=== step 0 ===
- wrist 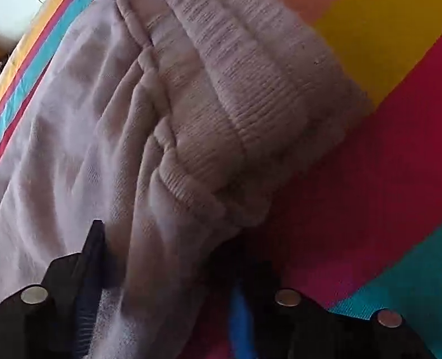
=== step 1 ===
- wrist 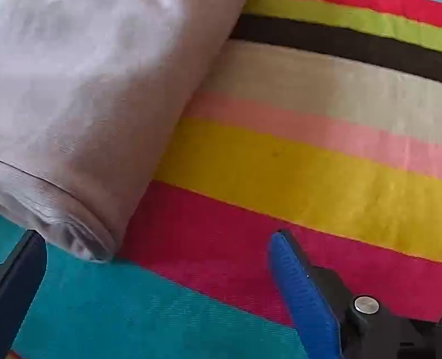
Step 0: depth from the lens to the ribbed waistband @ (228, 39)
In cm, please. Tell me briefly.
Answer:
It's about 10.3 cm away.
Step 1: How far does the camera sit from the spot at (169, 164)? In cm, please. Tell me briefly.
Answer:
About 17.7 cm.
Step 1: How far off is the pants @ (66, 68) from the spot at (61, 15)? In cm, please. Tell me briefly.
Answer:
I get 6.7 cm.
